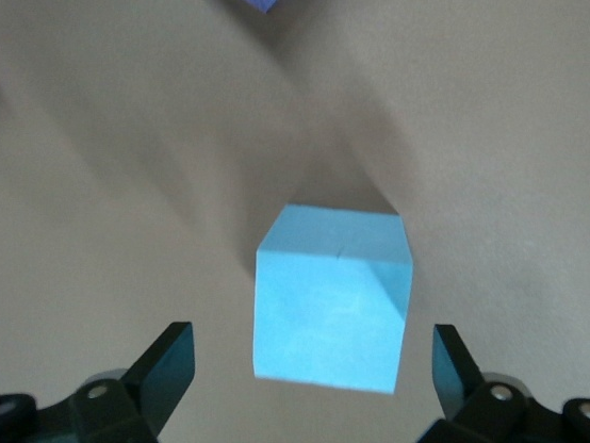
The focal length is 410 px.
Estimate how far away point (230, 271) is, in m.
0.226
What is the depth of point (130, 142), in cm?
21.1
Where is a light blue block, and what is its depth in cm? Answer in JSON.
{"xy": [333, 272], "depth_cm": 15.7}
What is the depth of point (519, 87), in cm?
19.2
